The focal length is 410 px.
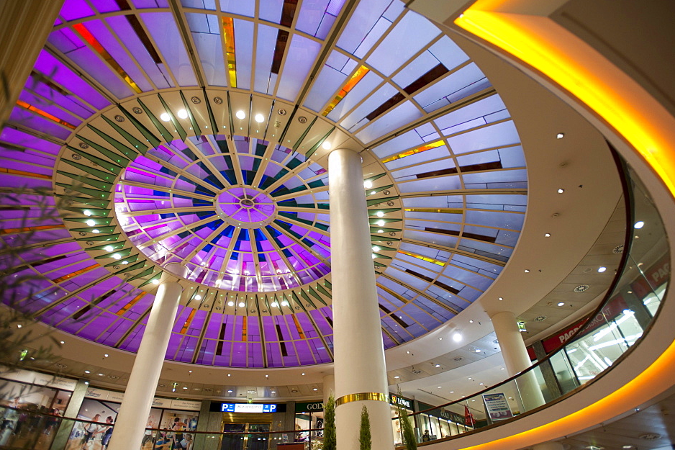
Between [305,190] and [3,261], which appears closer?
[3,261]

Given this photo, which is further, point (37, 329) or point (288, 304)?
point (288, 304)

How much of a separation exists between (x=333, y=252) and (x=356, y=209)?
3.79ft

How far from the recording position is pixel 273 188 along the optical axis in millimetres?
14033

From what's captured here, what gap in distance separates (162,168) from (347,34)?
301 inches

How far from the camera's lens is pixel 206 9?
327 inches

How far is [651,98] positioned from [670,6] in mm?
825

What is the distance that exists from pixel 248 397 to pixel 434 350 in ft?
42.1

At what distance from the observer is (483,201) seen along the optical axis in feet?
41.7

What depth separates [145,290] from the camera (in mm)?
17454

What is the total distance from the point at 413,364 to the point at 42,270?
57.3 feet

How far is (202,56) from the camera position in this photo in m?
9.36

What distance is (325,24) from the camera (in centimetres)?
850

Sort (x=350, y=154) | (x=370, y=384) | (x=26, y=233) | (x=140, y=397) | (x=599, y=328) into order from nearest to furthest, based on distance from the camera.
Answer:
(x=26, y=233)
(x=370, y=384)
(x=599, y=328)
(x=350, y=154)
(x=140, y=397)

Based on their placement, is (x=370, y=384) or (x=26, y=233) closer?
(x=26, y=233)

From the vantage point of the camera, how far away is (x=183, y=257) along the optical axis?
1675 centimetres

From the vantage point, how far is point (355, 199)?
379 inches

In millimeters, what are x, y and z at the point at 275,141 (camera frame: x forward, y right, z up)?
(11814, -1782, 2392)

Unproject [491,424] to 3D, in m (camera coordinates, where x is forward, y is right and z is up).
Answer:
(12.53, 4.75, -6.14)

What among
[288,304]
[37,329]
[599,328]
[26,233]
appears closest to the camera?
[26,233]

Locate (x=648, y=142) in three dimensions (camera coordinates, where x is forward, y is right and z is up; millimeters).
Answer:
(4583, 3486, 920)

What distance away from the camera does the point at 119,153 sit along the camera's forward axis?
39.2 ft

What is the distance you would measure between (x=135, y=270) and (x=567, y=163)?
15570 millimetres
